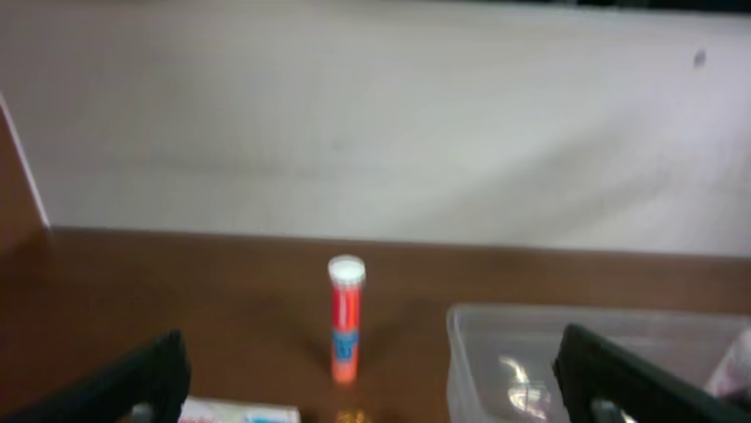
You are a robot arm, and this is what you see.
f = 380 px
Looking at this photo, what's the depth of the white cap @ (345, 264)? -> Roughly 35.4 centimetres.
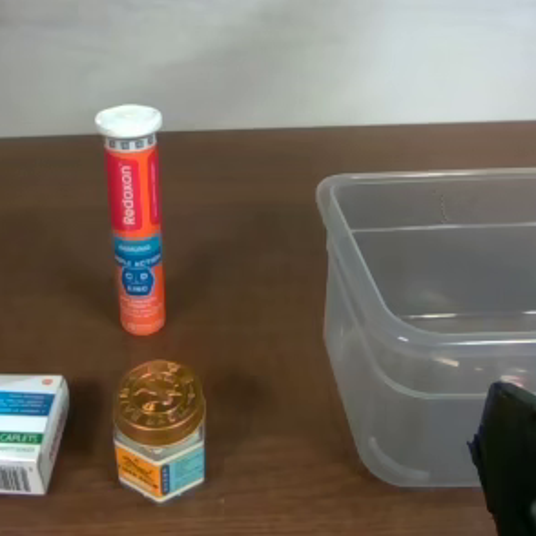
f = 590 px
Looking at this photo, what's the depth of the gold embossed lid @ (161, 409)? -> Roughly 24.5 centimetres.
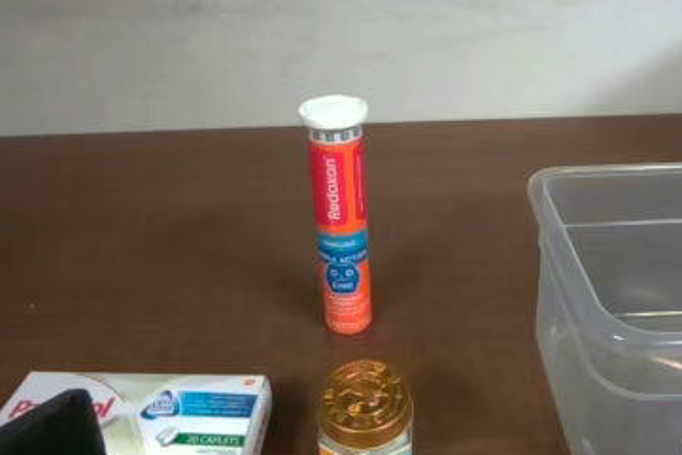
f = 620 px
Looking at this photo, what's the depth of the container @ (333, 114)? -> Roughly 29.1 centimetres.
